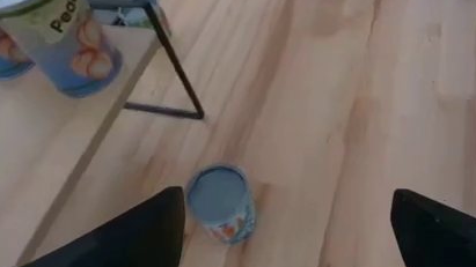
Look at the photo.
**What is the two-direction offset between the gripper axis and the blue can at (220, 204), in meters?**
left by 0.049 and down by 0.120

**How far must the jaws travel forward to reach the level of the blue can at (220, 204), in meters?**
0.221

